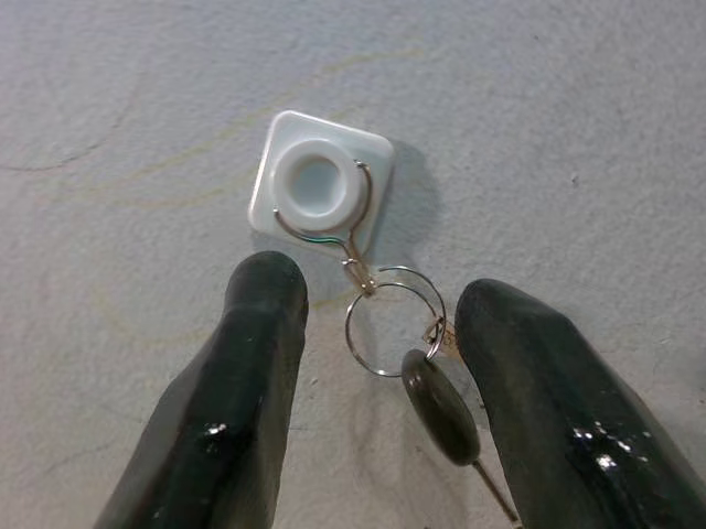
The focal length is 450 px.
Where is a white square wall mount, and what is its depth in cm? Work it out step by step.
Location: (310, 181)
Endpoints: (259, 168), (381, 202)
Span in the image = sqrt((381 - 259)^2 + (202 - 168)^2) = 127 px
Physical span: about 4.3 cm
Distance = focal length * physical span / span in the image = 450 * 4.3 / 127 = 15.2 cm
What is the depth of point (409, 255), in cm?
15.5
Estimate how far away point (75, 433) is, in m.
0.183
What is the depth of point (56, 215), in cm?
17.0
